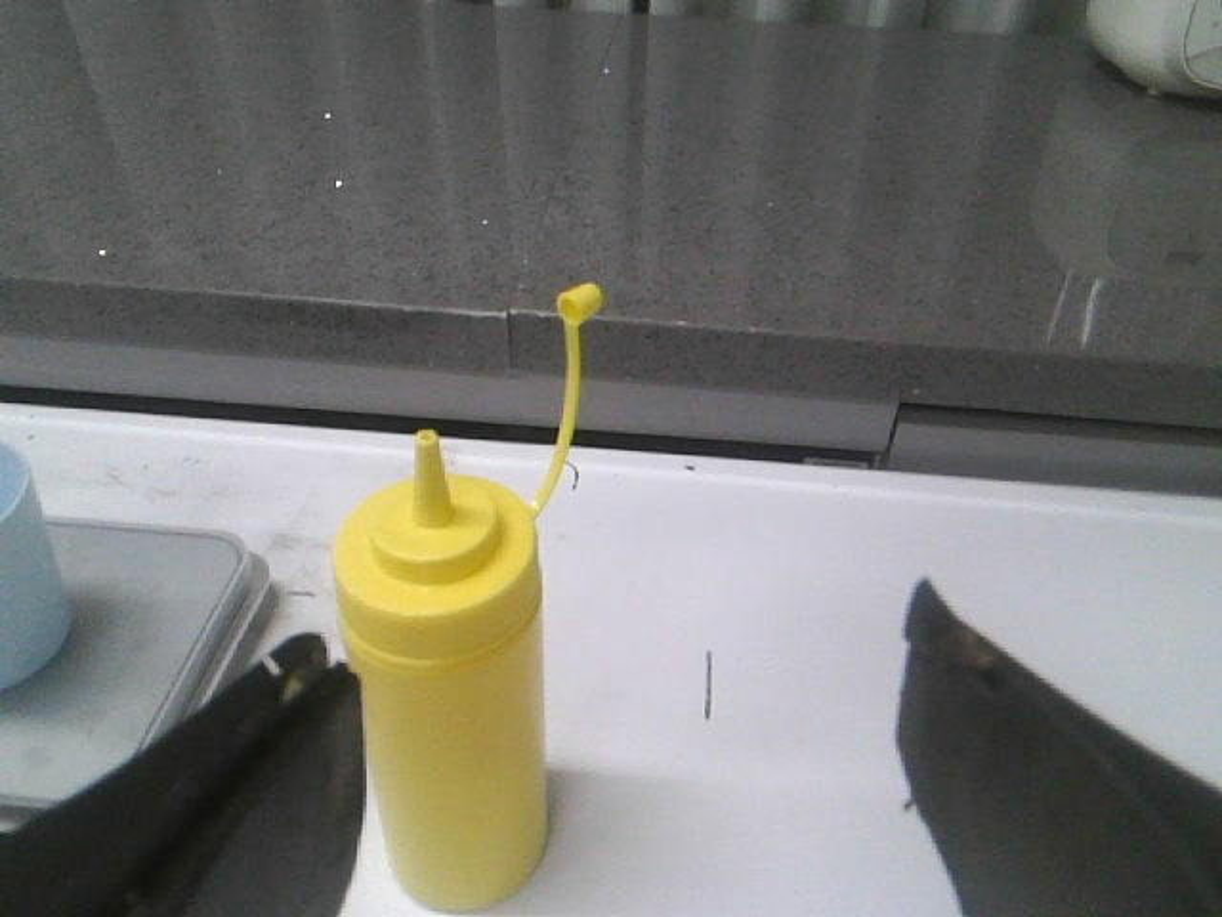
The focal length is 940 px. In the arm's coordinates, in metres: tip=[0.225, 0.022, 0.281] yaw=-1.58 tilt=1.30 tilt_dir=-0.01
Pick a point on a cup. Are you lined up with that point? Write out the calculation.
Cup: at (35, 612)
Going straight down, the gripper lands: below the image
Offset right in the image ≈ -0.229 m
Offset up in the image ≈ 0.182 m
Image right, in the arm's axes = (cos(yaw), sin(yaw)) = (cos(-1.58), sin(-1.58)) = (-0.009, -1.000)
Image up, in the arm's axes = (-sin(yaw), cos(yaw)) = (1.000, -0.009)
Move = offset right × image right + offset up × image up = -0.229 × (-0.009, -1.000) + 0.182 × (1.000, -0.009) = (0.184, 0.227) m
Target = tip + move = (0.225, 0.022) + (0.184, 0.227) = (0.409, 0.249) m
Distance to move = √(0.184² + 0.227²) = 0.292 m
Lined up (within 0.02 m)? 0.292 ≥ 0.02, so no
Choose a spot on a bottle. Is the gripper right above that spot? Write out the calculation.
Bottle: at (440, 581)
Going straight down, the gripper lands: below the image
Offset right in the image ≈ -0.052 m
Offset up in the image ≈ 0.114 m
Image right, in the arm's axes = (cos(yaw), sin(yaw)) = (cos(-1.58), sin(-1.58)) = (-0.009, -1.000)
Image up, in the arm's axes = (-sin(yaw), cos(yaw)) = (1.000, -0.009)
Move = offset right × image right + offset up × image up = -0.052 × (-0.009, -1.000) + 0.114 × (1.000, -0.009) = (0.114, 0.051) m
Target = tip + move = (0.225, 0.022) + (0.114, 0.051) = (0.339, 0.073) m
Distance to move = √(0.114² + 0.051²) = 0.125 m
Lined up (within 0.02 m)? 0.125 ≥ 0.02, so no
